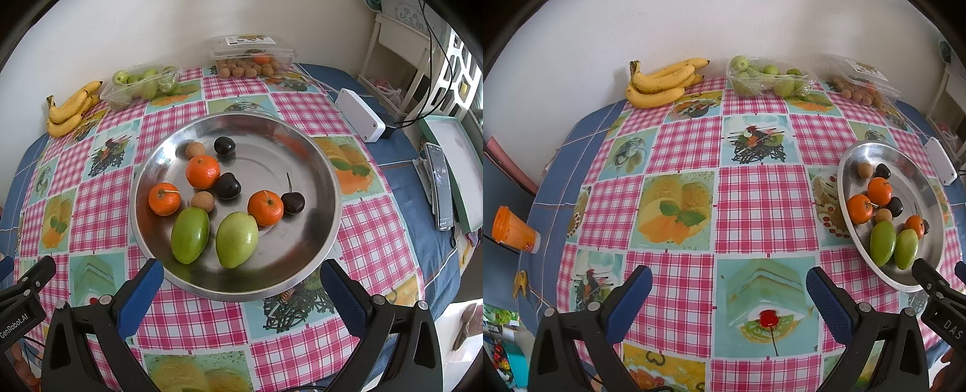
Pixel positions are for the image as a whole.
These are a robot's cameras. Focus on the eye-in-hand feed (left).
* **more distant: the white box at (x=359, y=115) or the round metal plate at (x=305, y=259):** The white box.
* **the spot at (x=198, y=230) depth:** 17 centimeters.
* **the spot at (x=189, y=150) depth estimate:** 23 centimeters.
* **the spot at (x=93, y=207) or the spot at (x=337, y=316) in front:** The spot at (x=337, y=316).
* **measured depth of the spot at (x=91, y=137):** 28 centimeters.
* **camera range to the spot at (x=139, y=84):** 27 centimeters.
